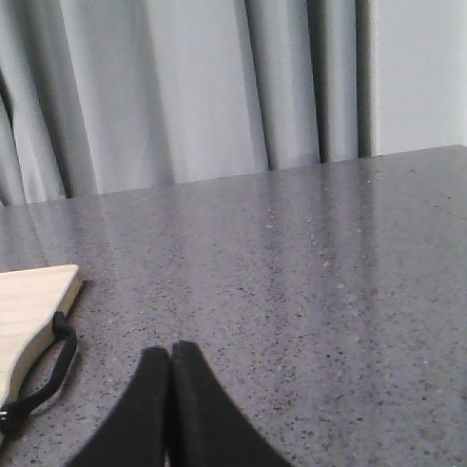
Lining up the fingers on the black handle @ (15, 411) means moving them 8.1 centimetres to the left and 10.4 centimetres down.
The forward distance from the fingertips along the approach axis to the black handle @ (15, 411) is 12.2 centimetres.
